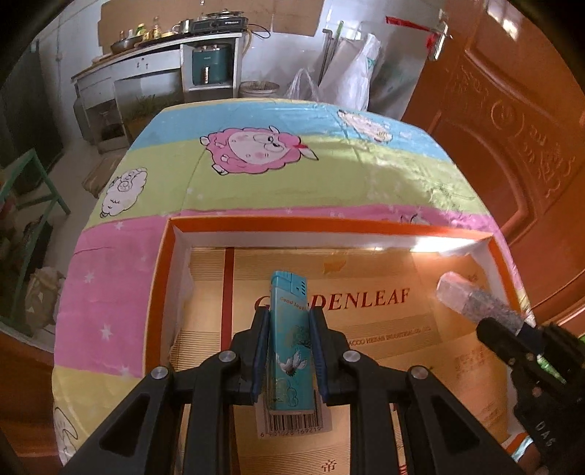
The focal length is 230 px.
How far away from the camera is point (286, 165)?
0.217 meters

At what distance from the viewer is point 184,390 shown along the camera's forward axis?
64 mm

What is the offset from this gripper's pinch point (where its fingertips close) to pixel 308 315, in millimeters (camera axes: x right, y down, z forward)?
(10, -1, -7)

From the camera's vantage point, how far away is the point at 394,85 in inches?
36.89

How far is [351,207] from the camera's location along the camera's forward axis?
0.195 m

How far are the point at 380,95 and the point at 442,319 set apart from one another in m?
1.438

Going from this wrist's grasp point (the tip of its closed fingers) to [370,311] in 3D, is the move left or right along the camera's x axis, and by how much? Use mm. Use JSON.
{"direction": "right", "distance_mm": 54}

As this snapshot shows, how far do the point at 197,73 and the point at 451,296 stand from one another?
5.193 ft

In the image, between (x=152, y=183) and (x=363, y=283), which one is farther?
(x=152, y=183)

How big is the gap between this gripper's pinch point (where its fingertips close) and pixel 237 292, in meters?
0.036

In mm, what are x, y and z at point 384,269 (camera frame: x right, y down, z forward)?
(72, 10, 162)

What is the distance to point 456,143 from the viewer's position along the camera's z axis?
497 millimetres

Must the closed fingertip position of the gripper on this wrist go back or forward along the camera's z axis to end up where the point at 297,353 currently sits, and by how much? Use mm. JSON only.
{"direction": "back", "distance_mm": 23}

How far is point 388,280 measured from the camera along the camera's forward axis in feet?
0.515

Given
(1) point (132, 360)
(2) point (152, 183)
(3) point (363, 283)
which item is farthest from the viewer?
(2) point (152, 183)

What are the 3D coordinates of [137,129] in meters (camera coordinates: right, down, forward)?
(-1.080, -0.893, 1.119)

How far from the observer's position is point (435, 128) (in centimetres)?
56.7

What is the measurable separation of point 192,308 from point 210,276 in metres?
0.025

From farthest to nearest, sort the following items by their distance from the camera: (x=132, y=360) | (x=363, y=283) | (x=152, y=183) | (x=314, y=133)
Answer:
(x=314, y=133) → (x=152, y=183) → (x=363, y=283) → (x=132, y=360)

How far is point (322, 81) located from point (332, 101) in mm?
228

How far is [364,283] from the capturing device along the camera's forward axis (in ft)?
0.503

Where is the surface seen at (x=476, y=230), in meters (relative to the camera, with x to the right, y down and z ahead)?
(0.247, -0.034, 0.221)

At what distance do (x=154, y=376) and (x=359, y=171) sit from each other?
0.248m

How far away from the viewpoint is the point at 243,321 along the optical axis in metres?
0.128

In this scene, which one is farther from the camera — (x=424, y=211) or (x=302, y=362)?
(x=424, y=211)

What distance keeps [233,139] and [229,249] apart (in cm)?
16.0

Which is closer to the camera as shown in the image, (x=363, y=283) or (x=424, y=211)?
(x=363, y=283)
